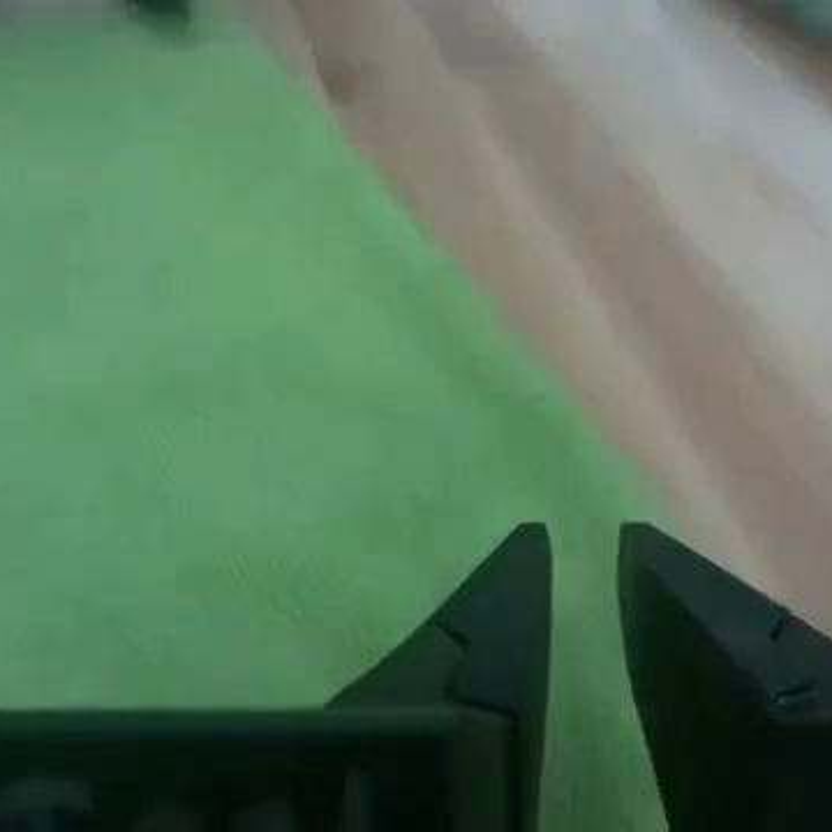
Question: I need the offset from my fingertips to the green towel near (x=172, y=428) along my own left/right, up/down and forward/back axes.
Answer: Travel 78 millimetres left, 1 millimetre up and 44 millimetres forward.

